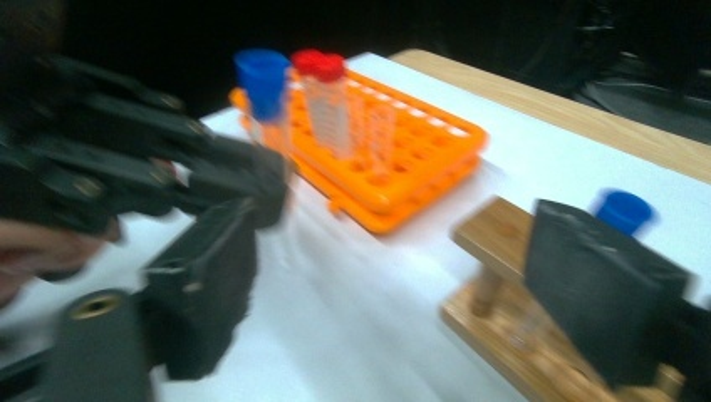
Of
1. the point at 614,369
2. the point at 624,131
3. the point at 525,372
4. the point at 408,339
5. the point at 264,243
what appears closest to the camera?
the point at 614,369

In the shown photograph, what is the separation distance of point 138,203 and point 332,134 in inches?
6.26

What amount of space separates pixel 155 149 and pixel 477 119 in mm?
329

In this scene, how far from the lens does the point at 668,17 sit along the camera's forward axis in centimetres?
141.2

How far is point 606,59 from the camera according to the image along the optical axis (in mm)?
1648

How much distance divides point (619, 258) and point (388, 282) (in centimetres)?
19.8

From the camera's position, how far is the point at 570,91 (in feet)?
5.16

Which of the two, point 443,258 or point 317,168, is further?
point 317,168

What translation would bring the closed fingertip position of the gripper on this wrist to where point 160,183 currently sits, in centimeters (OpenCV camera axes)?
(-7.9, -1.3, 1.9)

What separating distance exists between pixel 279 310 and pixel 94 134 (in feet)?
0.49

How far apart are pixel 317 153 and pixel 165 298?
23.4 centimetres

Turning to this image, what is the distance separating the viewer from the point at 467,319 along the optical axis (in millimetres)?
214

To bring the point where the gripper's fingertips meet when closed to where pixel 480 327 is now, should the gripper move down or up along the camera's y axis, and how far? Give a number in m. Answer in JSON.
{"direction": "down", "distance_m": 0.067}

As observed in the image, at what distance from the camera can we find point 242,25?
1009mm

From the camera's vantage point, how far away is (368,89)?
0.38 m

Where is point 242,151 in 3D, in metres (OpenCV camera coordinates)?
(-0.048, -0.021, 0.156)

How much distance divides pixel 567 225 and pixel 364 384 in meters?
0.17

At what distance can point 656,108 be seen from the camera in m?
1.49

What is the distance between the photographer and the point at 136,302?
0.217ft

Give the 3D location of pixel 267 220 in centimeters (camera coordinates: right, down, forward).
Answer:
(-3.6, 0.8, 14.9)

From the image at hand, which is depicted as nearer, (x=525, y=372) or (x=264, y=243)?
(x=525, y=372)

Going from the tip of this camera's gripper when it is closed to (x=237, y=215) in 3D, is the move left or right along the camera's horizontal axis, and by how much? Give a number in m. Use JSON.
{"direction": "left", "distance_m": 0.036}

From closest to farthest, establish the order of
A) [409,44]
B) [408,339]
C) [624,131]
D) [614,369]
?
[614,369]
[408,339]
[624,131]
[409,44]

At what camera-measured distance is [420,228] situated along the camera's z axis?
0.29 metres

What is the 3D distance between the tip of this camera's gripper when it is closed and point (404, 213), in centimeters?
16.4

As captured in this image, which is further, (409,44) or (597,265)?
(409,44)

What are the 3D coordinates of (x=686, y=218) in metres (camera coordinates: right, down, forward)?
(0.248, 0.014, 0.271)
